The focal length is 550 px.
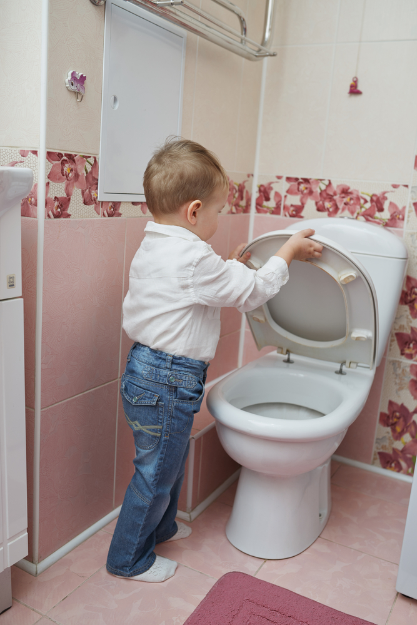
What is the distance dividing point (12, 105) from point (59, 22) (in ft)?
0.58

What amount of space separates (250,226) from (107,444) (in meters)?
0.92

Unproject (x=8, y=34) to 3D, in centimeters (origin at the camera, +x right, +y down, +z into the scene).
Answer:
(-38, -53, 105)

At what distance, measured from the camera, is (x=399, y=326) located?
1.69 meters

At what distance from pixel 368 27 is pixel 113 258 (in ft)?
3.41

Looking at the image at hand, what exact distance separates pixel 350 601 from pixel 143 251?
898 millimetres

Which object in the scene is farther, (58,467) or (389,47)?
(389,47)

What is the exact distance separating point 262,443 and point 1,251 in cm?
67

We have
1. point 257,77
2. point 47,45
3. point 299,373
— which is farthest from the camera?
point 257,77

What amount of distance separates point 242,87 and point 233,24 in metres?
0.18

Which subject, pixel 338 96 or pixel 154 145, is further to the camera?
pixel 338 96

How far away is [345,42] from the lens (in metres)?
1.64

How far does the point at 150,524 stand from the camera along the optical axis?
1206mm

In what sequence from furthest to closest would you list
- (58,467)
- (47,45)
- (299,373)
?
(299,373)
(58,467)
(47,45)

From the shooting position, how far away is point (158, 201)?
1.11 metres

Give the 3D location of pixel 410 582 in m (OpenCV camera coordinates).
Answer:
(0.45, 0.60, 1.22)

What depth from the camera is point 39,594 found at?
45.6 inches

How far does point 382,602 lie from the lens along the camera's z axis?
122 cm

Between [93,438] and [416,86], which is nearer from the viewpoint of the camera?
[93,438]

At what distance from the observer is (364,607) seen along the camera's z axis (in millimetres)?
1204

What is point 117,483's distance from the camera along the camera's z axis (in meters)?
1.44

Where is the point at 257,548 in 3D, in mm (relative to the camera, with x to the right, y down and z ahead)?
(120, 582, 1349)

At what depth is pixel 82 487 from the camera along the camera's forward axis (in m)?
1.31
